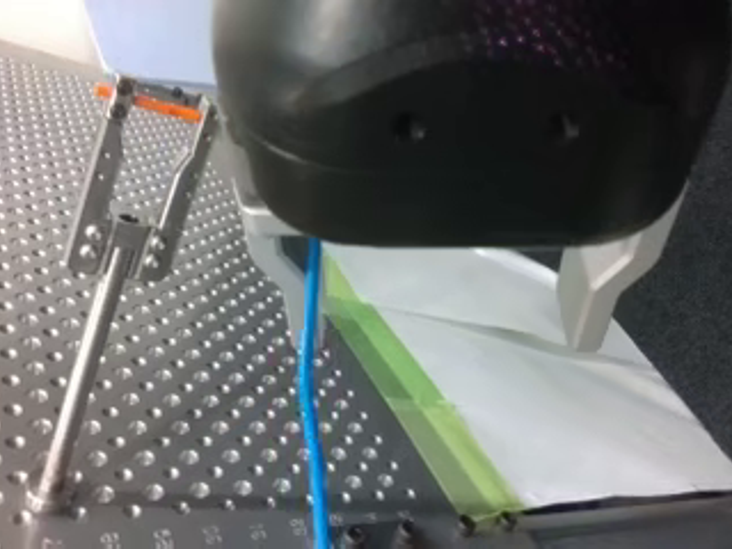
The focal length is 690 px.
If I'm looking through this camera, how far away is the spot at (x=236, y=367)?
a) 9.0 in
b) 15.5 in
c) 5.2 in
b)
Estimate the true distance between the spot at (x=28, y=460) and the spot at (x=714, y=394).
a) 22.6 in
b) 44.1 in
a)
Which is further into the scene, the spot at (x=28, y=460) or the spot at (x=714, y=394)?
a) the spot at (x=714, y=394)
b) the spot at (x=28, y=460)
a)
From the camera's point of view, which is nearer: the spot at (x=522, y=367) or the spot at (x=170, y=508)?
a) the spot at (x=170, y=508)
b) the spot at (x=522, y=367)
a)
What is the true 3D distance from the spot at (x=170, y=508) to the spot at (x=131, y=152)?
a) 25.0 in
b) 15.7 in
b)
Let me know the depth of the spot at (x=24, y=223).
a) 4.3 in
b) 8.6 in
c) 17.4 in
c)
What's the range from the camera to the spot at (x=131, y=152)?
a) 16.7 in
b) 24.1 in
b)
